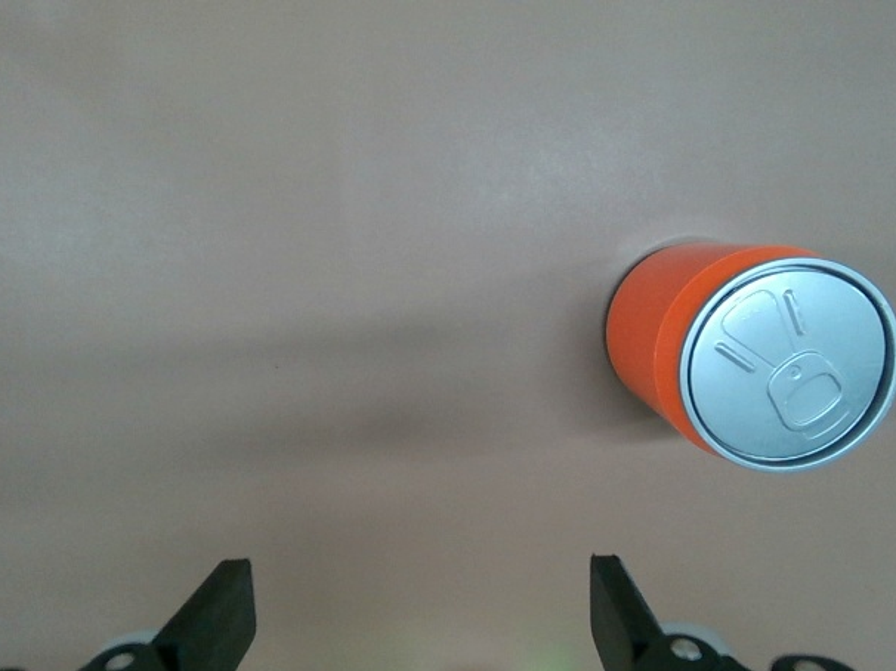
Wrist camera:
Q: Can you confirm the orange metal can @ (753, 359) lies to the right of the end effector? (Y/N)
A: Y
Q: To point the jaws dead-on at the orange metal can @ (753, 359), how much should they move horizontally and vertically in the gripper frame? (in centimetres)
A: You'd move 23.2 centimetres to the right and 2.7 centimetres up.
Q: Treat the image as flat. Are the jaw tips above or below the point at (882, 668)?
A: In the image, the jaw tips are above the point at (882, 668).
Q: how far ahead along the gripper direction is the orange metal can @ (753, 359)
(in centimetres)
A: About 26.3 centimetres, forward only.
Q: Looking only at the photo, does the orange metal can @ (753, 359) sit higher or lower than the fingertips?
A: In the photo, the orange metal can @ (753, 359) appears higher than the fingertips.
